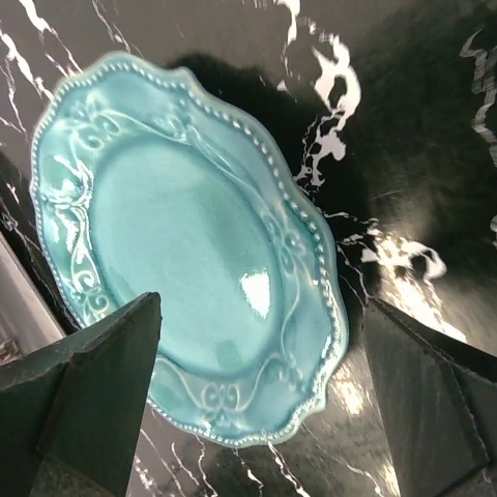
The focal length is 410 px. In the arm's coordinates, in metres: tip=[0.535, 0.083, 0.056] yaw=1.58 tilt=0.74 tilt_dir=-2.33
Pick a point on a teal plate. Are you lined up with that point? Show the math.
Teal plate: at (166, 194)
Spot straight below the gripper: (289, 282)
Gap right in the image ≈ -0.073 m
Gap up in the image ≈ 0.027 m
Image right, in the arm's axes = (cos(yaw), sin(yaw)) = (cos(1.58), sin(1.58)) = (-0.009, 1.000)
Image up, in the arm's axes = (-sin(yaw), cos(yaw)) = (-1.000, -0.009)
Move = gap right · image right + gap up · image up = -0.073 · (-0.009, 1.000) + 0.027 · (-1.000, -0.009) = (-0.026, -0.073) m
Target = tip + move = (0.535, 0.083) + (-0.026, -0.073) = (0.509, 0.010) m
Length of the move = √((-0.026)² + (-0.073)²) = 0.077 m
Lined up (within 0.02 m)? 0.077 ≥ 0.02, so no
